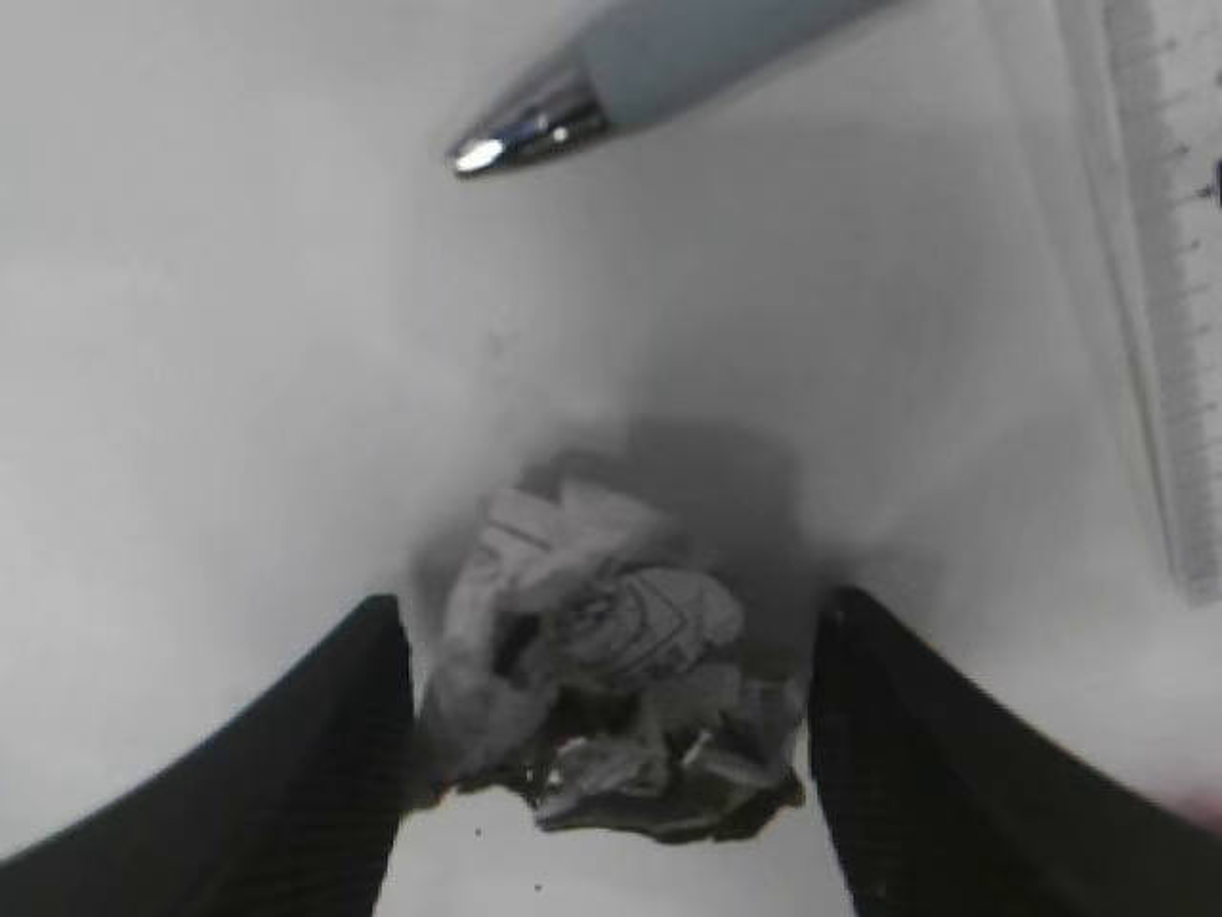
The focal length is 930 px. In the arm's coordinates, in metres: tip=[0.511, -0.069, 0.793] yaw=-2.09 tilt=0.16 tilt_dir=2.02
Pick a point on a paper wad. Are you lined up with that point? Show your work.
Paper wad: at (608, 690)
Where the gripper would land: (605, 619)
Offset right in the image ≈ 0.001 m
Offset up in the image ≈ 0.005 m (measured in the arm's xy plane; from this camera angle, the point appears below the landing spot)
Image right, in the arm's axes = (cos(yaw), sin(yaw)) = (cos(-2.09), sin(-2.09)) = (-0.496, -0.868)
Image up, in the arm's axes = (-sin(yaw), cos(yaw)) = (0.868, -0.496)
Move = offset right × image right + offset up × image up = 0.001 × (-0.496, -0.868) + 0.005 × (0.868, -0.496) = (0.004, -0.003) m
Goal = tip + move = (0.511, -0.069) + (0.004, -0.003) = (0.515, -0.072) m
Distance to move = √(0.004² + (-0.003)²) = 0.005 m
Lined up (within 0.02 m)? 0.005 < 0.02, so yes
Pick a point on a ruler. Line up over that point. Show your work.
Ruler: at (1165, 287)
Where the gripper would land: (605, 619)
Offset right in the image ≈ 0.056 m
Offset up in the image ≈ 0.047 m
Image right, in the arm's axes = (cos(yaw), sin(yaw)) = (cos(-2.09), sin(-2.09)) = (-0.496, -0.868)
Image up, in the arm's axes = (-sin(yaw), cos(yaw)) = (0.868, -0.496)
Move = offset right × image right + offset up × image up = 0.056 × (-0.496, -0.868) + 0.047 × (0.868, -0.496) = (0.013, -0.072) m
Goal = tip + move = (0.511, -0.069) + (0.013, -0.072) = (0.524, -0.141) m
Distance to move = √(0.013² + (-0.072)²) = 0.073 m
Lined up already (within 0.02 m)? 0.073 ≥ 0.02, so no
